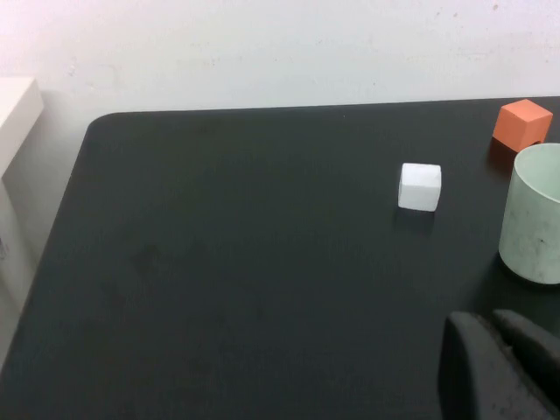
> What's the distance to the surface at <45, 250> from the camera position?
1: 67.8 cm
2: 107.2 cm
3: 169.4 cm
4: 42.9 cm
4
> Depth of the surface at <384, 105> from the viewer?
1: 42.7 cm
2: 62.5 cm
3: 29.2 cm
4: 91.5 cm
2
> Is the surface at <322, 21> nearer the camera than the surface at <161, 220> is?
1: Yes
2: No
2
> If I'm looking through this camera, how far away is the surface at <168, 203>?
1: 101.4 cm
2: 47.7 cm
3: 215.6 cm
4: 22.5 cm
2
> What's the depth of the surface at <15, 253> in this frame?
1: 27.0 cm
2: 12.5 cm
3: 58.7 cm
3
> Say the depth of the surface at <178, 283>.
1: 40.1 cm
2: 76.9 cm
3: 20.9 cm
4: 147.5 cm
1
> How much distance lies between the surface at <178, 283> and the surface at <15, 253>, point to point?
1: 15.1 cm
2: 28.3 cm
2
